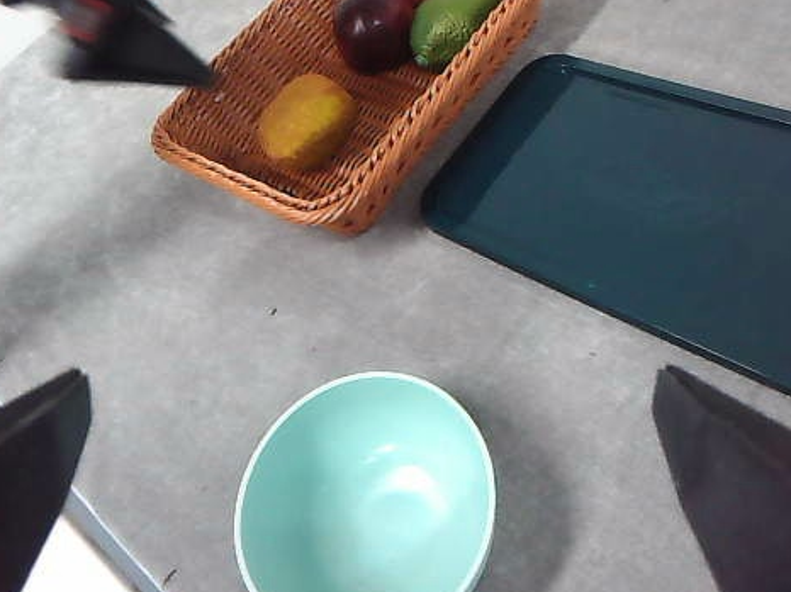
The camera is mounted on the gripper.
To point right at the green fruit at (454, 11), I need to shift 0.055 m right and 0.010 m up.
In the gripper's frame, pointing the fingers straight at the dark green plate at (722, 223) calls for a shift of 0.190 m right and 0.086 m down.
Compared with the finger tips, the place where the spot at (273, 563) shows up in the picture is lower.
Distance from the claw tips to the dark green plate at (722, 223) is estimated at 0.351 m.
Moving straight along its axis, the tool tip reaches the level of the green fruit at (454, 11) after 0.423 m.
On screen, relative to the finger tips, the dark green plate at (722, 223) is higher.
